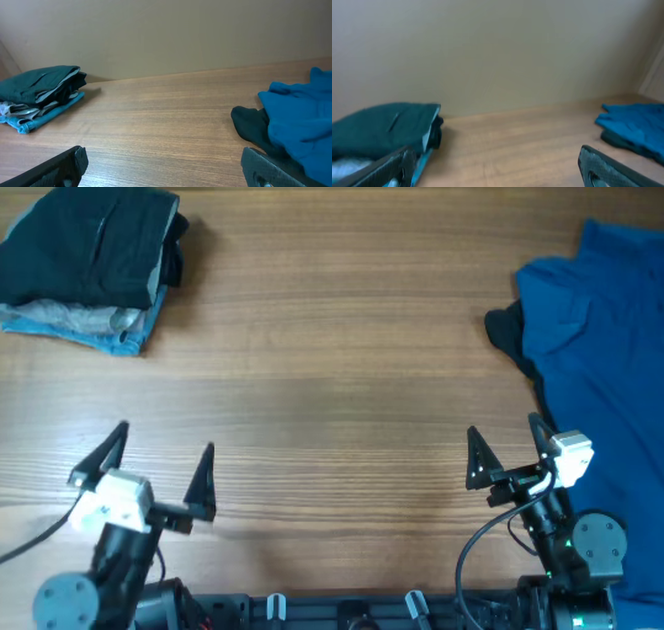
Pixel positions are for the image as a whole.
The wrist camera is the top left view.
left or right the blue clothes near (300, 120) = right
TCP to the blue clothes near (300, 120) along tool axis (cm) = 18.3
